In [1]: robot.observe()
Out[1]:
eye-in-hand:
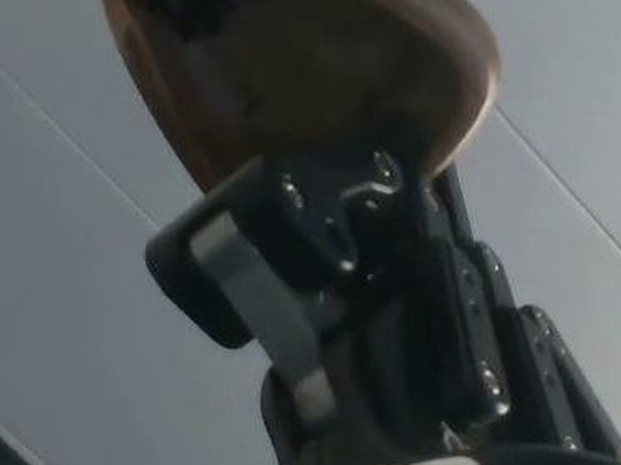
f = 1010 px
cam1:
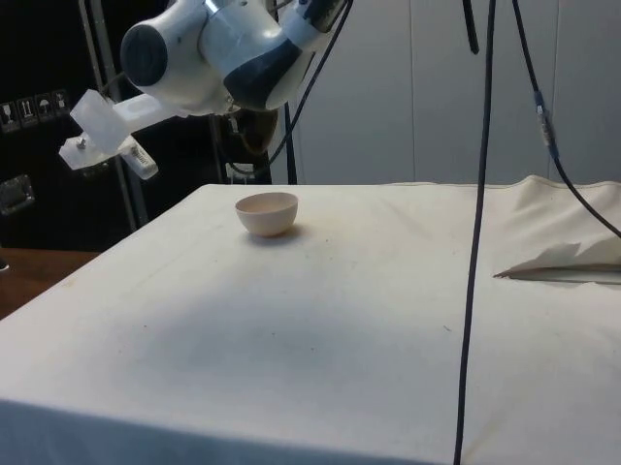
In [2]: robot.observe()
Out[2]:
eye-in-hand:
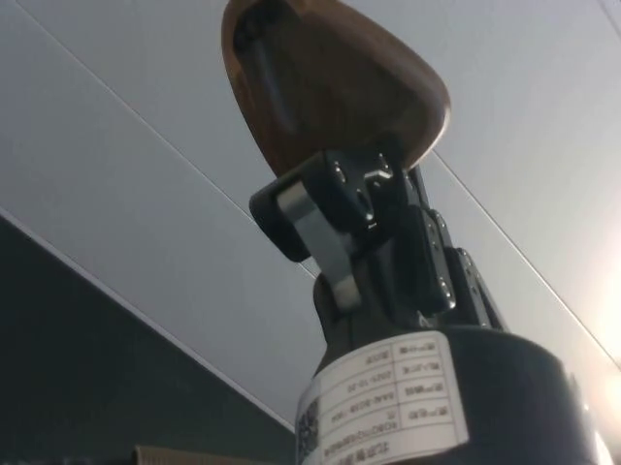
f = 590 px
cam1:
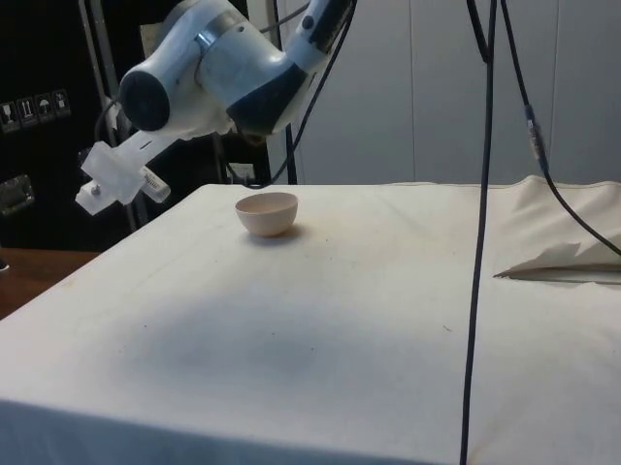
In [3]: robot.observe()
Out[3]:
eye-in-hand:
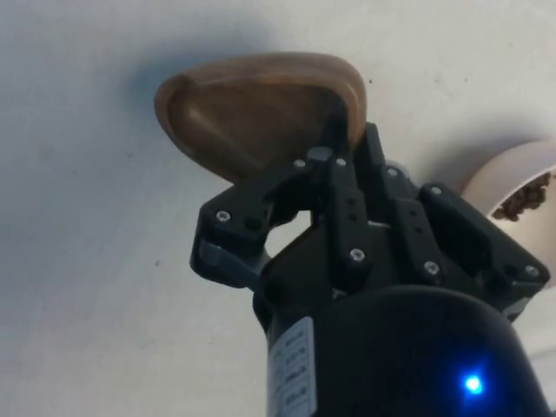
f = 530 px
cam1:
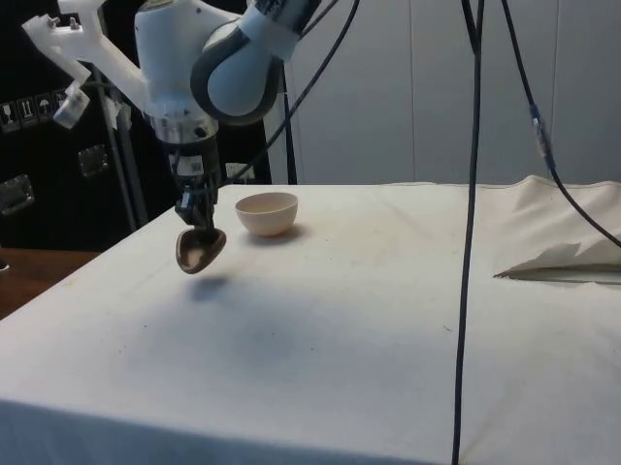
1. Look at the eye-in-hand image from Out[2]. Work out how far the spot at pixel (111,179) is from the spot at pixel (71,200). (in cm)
roughly 5.4 cm
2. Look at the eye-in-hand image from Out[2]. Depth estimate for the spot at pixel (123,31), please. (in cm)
54.6 cm.
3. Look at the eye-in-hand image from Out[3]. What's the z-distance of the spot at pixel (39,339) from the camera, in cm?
37.5 cm or so.
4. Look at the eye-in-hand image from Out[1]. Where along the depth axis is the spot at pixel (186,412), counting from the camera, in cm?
I'd say 69.3 cm.
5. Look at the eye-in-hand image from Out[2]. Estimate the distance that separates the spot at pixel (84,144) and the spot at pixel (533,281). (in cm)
Estimated: 54.4 cm.
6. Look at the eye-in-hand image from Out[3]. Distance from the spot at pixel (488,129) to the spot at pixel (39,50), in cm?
roughly 26.2 cm
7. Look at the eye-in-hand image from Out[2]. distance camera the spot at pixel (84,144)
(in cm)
Roughly 60.9 cm from the viewpoint.
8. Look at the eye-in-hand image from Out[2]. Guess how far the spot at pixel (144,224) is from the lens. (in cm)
67.1 cm.
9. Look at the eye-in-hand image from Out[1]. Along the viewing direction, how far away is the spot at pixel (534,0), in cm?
It's 59.0 cm away.
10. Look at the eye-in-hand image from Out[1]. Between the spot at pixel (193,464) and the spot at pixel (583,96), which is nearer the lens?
The spot at pixel (583,96), I think.
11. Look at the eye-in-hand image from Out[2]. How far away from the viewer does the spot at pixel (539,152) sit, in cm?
Depth: 62.4 cm.
